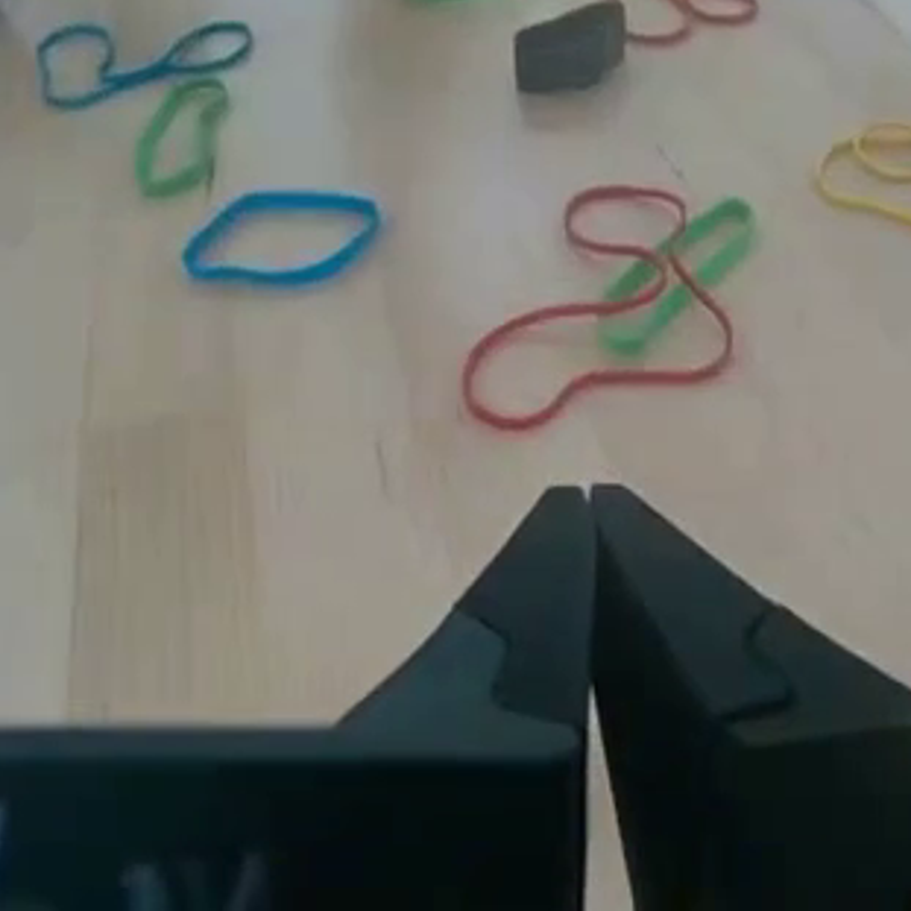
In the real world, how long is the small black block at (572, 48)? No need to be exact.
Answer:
It's about 5 centimeters long.
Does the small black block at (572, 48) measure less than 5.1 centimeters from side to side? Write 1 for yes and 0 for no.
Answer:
1
